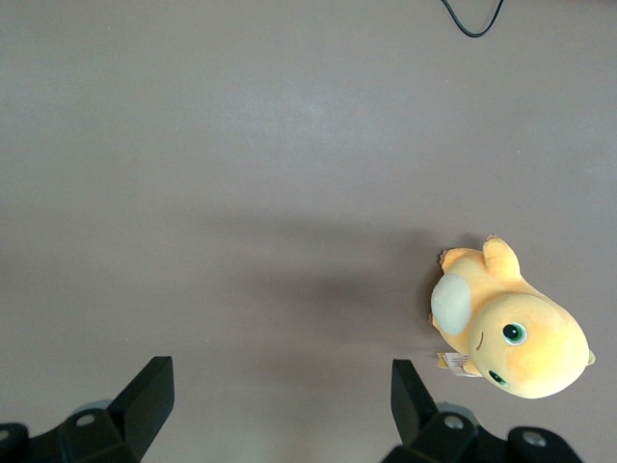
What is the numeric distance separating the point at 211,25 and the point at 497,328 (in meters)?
0.519

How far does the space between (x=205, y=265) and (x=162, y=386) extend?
0.467 m

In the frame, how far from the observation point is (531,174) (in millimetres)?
559

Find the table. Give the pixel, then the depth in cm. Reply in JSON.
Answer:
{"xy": [242, 194], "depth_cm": 56.2}

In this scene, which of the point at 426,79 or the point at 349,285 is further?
the point at 349,285

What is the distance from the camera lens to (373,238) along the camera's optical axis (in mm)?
578

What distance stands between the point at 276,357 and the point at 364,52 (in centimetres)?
47.7

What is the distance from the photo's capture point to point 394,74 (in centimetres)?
53.2

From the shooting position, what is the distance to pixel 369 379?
630mm

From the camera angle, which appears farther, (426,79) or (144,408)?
(426,79)

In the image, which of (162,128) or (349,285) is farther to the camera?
(349,285)

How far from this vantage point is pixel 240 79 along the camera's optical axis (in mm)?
531

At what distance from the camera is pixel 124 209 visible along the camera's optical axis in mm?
564

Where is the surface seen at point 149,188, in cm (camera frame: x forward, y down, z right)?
(55.8, -5.8, -23.9)

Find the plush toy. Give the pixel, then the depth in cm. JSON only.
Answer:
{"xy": [511, 329], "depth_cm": 42.8}

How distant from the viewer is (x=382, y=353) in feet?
2.065

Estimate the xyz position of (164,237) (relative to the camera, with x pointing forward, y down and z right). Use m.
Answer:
(0.574, 0.014, -0.225)

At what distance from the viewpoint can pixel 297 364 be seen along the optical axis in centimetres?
62.0

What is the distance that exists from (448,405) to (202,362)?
15.98 inches
